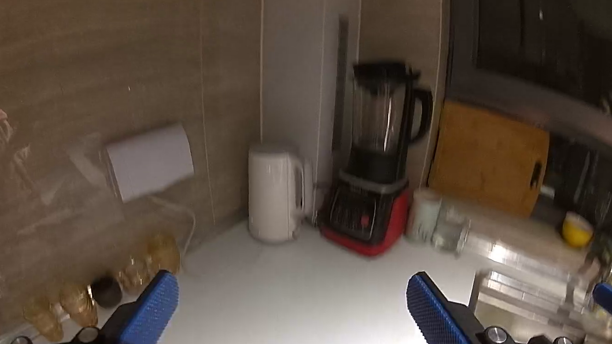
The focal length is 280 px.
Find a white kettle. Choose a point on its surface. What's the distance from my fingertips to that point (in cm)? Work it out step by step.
Where the fingertips would meet: at (291, 273), depth ≈ 13.1 cm
White kettle: at (280, 179), depth ≈ 68.1 cm
Forward = object depth − fingertip depth = 68.1 − 13.1 = 55.0 cm
Right of the fingertips ≈ -2.9 cm
Down from the fingertips ≈ -8.3 cm
Total distance = √(forward² + right² + down²) = √(55.0² + (-2.9)² + (-8.3)²) = 55.7 cm
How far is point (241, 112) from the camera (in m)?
0.746
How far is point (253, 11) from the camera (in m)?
0.649
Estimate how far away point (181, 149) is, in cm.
58.6
